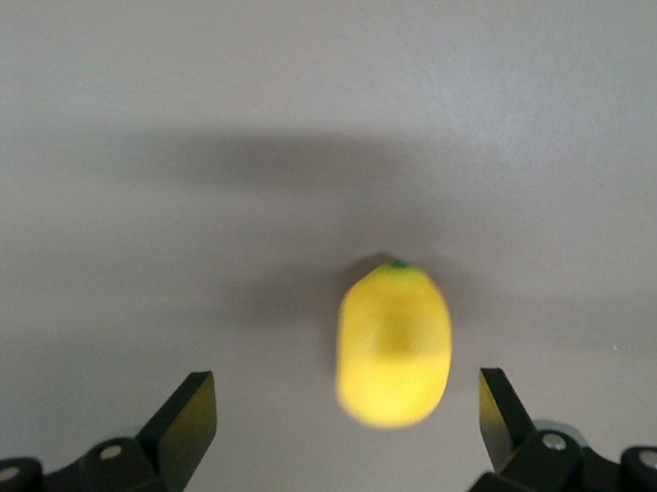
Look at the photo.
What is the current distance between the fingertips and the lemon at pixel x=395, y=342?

Around 0.045 metres.

